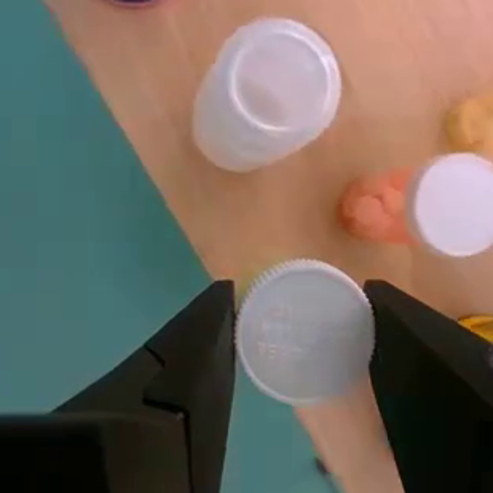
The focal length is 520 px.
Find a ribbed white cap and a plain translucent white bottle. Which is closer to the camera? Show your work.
Ribbed white cap: pixel (302, 329), depth ≈ 9.5 cm
Plain translucent white bottle: pixel (267, 90), depth ≈ 12.3 cm
Compare the depths: 9.5 < 12.3
Closer to the camera: ribbed white cap
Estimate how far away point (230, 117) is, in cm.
12.6
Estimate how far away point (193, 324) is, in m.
0.082
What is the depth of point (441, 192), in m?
0.129
